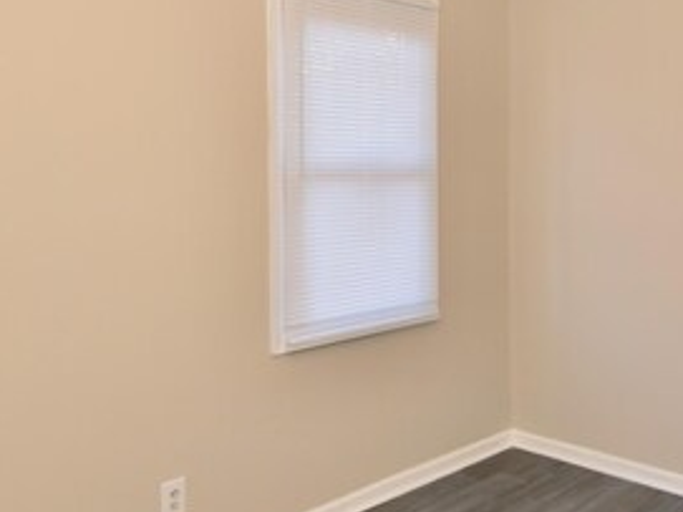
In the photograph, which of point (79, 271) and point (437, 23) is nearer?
point (79, 271)

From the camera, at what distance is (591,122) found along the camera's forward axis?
359 centimetres

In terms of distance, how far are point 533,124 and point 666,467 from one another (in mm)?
1767

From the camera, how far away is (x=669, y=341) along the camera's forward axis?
11.2ft

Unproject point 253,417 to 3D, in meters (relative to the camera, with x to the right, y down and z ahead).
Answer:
(-0.32, 0.60, 3.02)

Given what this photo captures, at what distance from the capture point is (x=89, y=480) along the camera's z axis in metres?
2.61

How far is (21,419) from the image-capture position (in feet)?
8.09

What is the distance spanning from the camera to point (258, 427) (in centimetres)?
304

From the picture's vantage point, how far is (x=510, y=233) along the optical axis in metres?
4.01

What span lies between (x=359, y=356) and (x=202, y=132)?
120 centimetres

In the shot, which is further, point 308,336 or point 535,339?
point 535,339

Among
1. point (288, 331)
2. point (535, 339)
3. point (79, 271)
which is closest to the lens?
point (79, 271)

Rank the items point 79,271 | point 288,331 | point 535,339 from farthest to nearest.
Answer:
point 535,339, point 288,331, point 79,271

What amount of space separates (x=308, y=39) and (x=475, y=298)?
163 centimetres

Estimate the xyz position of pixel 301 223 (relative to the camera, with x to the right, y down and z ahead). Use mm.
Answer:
(-148, -136, 3009)

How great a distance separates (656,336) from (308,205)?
174 cm

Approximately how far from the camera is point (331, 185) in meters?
3.09

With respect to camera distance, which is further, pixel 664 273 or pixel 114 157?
pixel 664 273

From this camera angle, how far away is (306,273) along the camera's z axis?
3.05 metres

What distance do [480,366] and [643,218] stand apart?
1128 mm

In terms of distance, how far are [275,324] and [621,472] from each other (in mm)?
1888

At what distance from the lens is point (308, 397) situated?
3185mm

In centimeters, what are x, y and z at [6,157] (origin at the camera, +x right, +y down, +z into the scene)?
(-99, -30, 236)
